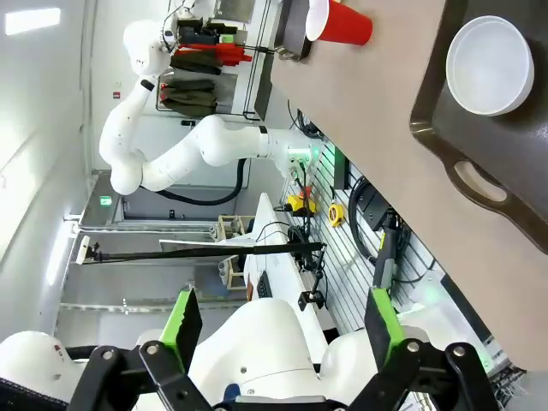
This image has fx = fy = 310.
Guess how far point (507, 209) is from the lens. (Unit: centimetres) 26.1 cm
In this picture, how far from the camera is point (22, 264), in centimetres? 227.2 cm
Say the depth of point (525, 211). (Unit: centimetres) 24.4 cm
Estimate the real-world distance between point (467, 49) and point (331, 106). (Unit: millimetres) 320 mm
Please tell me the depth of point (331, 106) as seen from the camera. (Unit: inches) 22.8 in
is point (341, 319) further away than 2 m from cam no
